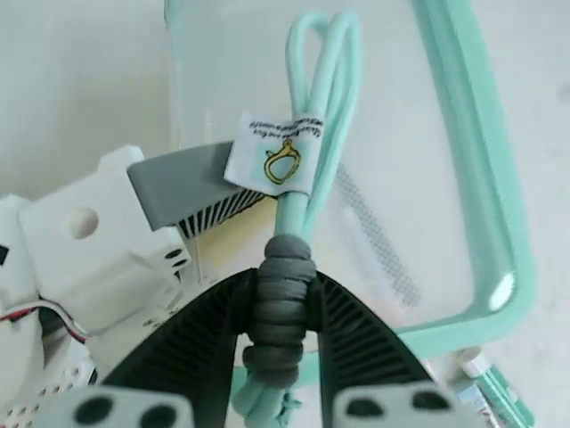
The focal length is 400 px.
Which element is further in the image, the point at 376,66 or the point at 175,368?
the point at 376,66

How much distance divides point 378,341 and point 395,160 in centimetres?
23.8

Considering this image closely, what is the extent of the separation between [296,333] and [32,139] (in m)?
0.29

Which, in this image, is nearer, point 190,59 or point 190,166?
point 190,166

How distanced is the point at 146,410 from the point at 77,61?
324 mm

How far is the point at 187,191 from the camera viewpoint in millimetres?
143

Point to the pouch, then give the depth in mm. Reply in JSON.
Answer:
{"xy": [463, 178], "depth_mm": 316}

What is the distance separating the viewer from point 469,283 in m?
0.31

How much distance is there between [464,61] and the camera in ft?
1.07

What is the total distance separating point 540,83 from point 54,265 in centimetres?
36.0

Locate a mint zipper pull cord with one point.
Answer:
(316,107)

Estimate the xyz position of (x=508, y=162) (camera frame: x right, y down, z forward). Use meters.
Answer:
(0.170, -0.041, 0.317)

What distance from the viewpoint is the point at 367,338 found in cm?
9.9

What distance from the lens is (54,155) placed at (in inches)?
12.10

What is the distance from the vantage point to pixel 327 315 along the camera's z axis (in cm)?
11.0

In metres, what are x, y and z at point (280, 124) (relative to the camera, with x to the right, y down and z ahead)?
(-0.005, -0.033, 0.145)

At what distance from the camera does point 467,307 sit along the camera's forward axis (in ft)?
0.99

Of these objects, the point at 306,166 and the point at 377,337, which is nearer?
the point at 377,337

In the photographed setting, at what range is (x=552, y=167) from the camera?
31.9 cm
